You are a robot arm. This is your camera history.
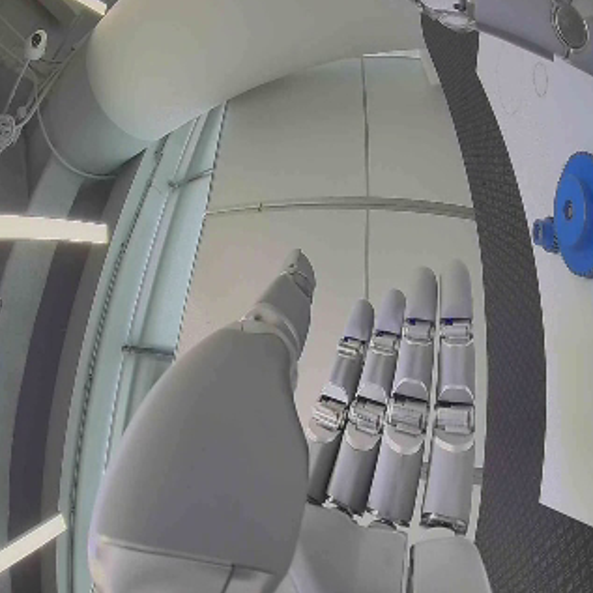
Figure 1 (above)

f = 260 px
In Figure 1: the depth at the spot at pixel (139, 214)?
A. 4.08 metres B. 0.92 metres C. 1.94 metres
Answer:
C. 1.94 metres
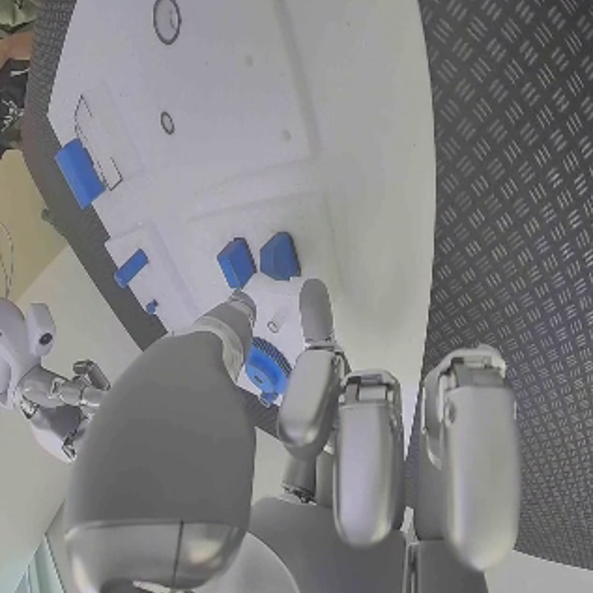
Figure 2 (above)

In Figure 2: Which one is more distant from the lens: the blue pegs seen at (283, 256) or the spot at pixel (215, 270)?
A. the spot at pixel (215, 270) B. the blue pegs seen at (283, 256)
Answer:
A. the spot at pixel (215, 270)
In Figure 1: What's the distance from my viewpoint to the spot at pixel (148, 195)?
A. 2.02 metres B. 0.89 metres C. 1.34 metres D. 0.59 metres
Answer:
A. 2.02 metres
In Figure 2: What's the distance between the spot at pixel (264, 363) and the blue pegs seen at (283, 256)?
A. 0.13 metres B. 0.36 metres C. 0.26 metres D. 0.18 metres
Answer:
A. 0.13 metres
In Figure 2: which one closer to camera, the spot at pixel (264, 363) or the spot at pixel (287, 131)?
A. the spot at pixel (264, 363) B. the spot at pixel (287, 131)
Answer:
B. the spot at pixel (287, 131)
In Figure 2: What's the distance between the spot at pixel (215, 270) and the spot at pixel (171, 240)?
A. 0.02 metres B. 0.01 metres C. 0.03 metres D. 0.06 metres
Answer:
D. 0.06 metres
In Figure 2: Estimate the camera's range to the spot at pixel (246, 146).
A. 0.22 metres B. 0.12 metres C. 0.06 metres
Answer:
B. 0.12 metres
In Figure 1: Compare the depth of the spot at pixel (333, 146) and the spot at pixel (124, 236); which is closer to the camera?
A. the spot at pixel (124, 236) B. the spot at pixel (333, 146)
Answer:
B. the spot at pixel (333, 146)
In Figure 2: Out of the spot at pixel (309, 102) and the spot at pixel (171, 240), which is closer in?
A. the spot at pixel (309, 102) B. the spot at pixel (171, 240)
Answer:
A. the spot at pixel (309, 102)
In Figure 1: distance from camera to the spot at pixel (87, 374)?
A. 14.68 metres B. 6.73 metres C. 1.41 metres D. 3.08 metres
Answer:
C. 1.41 metres
